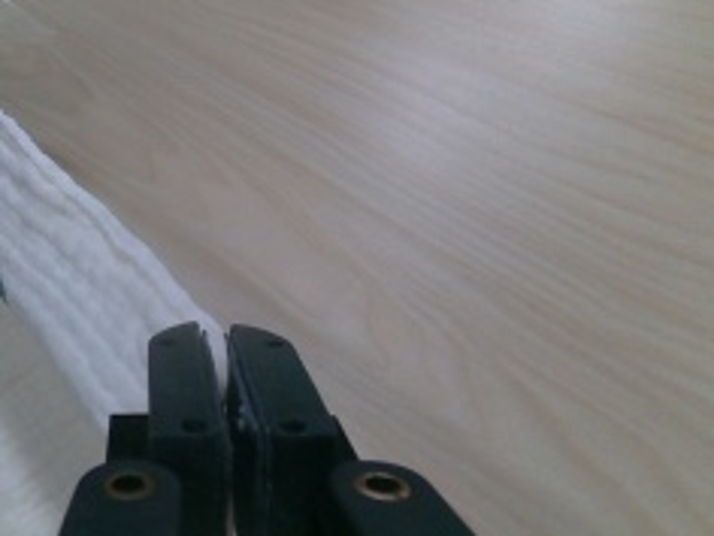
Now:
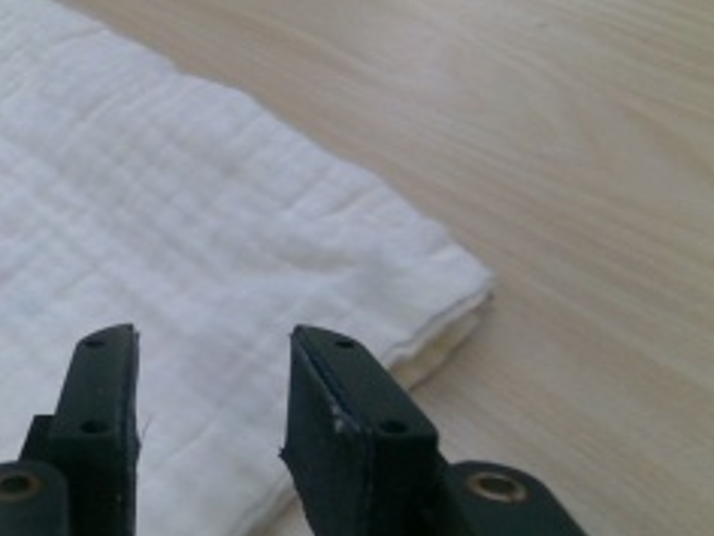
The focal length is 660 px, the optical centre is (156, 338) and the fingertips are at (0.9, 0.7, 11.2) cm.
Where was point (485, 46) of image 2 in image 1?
[400, 300]
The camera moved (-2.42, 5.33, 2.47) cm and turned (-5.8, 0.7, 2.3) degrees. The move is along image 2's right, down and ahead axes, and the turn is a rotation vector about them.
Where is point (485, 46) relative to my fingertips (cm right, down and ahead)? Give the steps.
Match in image 1: (400, 300)
Lens distortion: small
With the camera's turn undone = (400, 300) rotated by (5.8, -0.7, -2.3) degrees = (391, 223)
Parallax in y = 223 - 46 = 177 px
Pixels from centre = 223 - 338 = -115 px
Depth = (focal length × move down - pixels from centre × move ahead) / parallax = (660 × 5.33 - (-115) × 2.47) / 177 = (3517.8 - (-284.05)) / 177 = 3801.85 / 177 = 21.5 cm
Right of the camera = (x - centre x) × depth / focal length = (485 - 156) × 21.5 / 660 = 10.7 cm
Down from the camera = (y - centre y) × depth / focal length = (46 - 338) × 21.5 / 660 = -9.5 cm
Offset = (right, down, depth) - fingertips = (10.7, -9.5, 21.5) - (0.9, 0.7, 11.2) = (9.8, -10.2, 10.3) cm
Between the fingers? no
